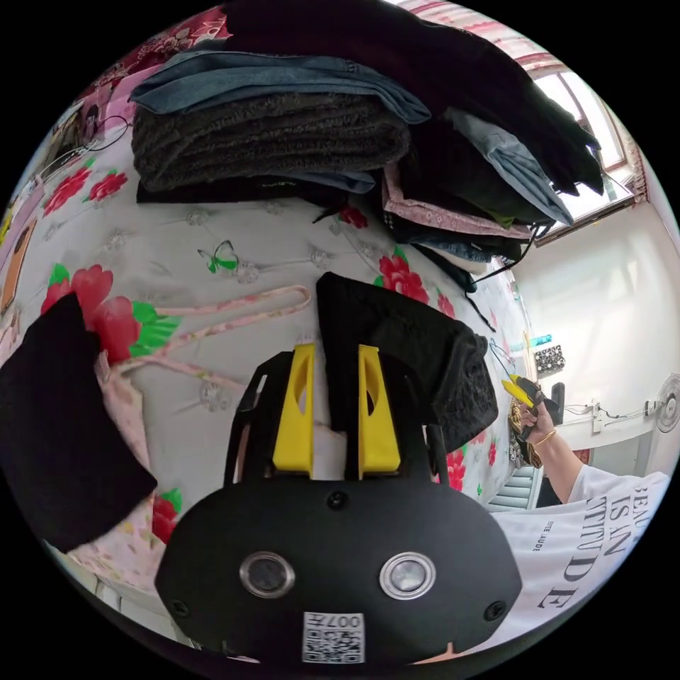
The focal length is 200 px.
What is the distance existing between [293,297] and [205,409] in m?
0.155

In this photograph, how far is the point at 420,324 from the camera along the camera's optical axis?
0.339 m

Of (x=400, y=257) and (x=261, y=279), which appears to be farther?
(x=400, y=257)

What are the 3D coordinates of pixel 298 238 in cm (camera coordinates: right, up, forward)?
(-6.2, 15.2, 25.6)

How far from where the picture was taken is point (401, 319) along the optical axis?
31.2 centimetres

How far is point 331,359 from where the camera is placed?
23.1 cm

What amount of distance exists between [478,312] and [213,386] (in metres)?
0.712

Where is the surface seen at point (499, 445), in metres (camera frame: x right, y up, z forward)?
(0.516, -0.328, 0.476)

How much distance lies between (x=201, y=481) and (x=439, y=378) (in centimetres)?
36.5

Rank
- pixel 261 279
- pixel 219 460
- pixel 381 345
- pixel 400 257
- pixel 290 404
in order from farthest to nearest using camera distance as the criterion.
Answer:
1. pixel 400 257
2. pixel 381 345
3. pixel 261 279
4. pixel 219 460
5. pixel 290 404

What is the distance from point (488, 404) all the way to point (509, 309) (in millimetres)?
1001

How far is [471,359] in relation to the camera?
16.28 inches

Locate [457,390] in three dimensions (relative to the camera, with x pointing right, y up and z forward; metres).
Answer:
(0.230, -0.090, 0.352)

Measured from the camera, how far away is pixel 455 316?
1.493ft

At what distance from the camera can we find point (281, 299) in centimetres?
22.1

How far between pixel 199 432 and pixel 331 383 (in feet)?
0.487

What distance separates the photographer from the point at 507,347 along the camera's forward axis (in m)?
0.726

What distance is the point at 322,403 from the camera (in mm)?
217

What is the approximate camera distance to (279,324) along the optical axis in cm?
21.3

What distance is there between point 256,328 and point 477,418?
45.7 cm

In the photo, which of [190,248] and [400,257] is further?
[400,257]

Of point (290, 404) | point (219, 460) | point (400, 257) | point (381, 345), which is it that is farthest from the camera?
point (400, 257)

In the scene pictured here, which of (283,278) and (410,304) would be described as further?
(410,304)
